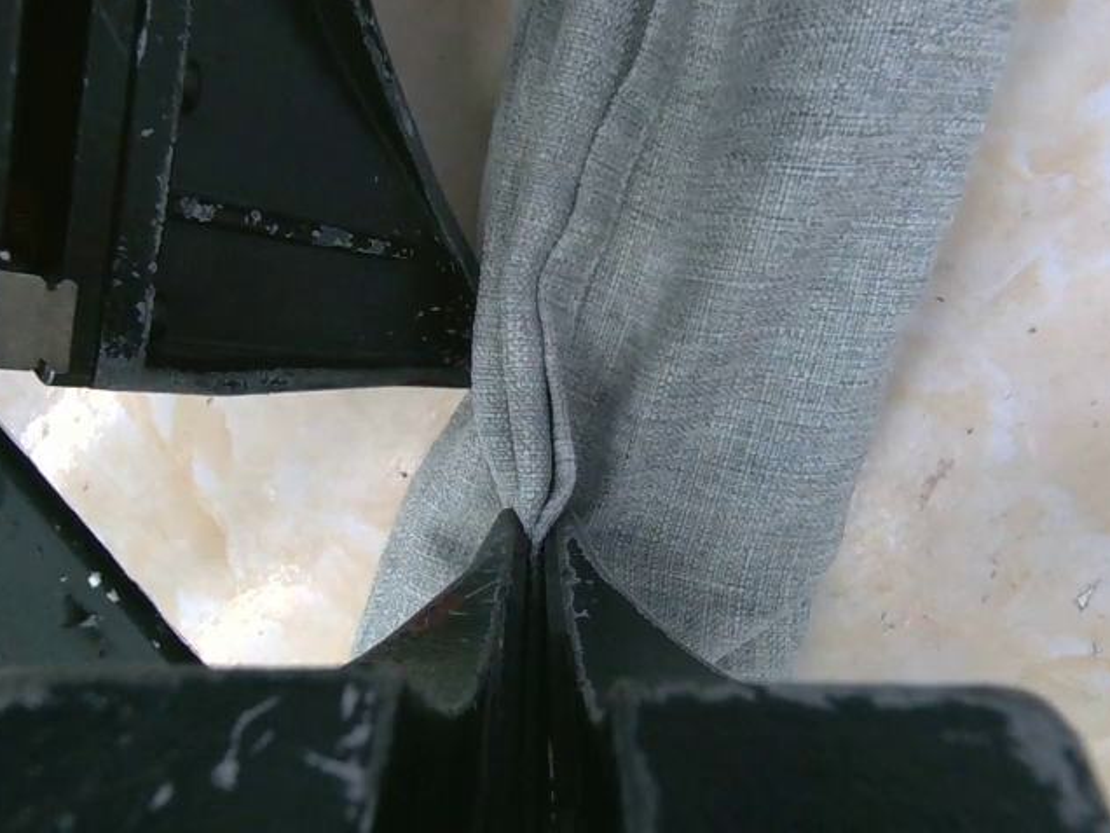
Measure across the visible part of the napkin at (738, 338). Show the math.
Real size ≈ 7.8 cm
Edge pixels: (480, 271), (887, 377)
Apparent size = sqrt((887 - 480)^2 + (377 - 271)^2) = 421 px
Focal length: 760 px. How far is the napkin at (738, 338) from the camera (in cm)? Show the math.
Distance = focal length * real size / apparent size = 760 * 7.8 / 421 = 14.1 cm
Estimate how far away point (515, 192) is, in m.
0.142
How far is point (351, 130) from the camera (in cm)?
11.5
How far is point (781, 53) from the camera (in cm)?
12.9
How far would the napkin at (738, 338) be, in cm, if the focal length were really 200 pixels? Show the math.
Distance = focal length * real size / apparent size = 200 * 7.8 / 421 = 3.7 cm
